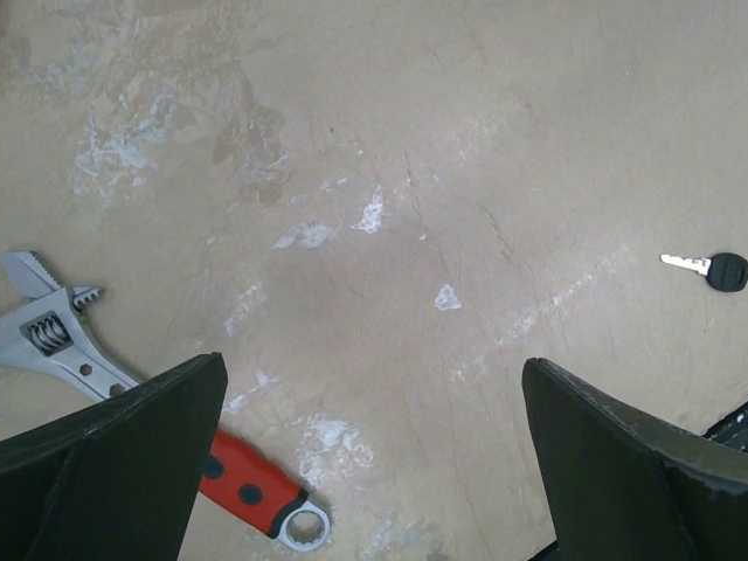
Prompt: Moving a pointer rightward across the image, is the key at pixel (724, 269) reached after the red-handled adjustable wrench at pixel (39, 339)?
Response: yes

Prompt: Turn the picture upside down. Is the key at pixel (724, 269) now to the right or left of the red-handled adjustable wrench at pixel (39, 339)?
Response: left

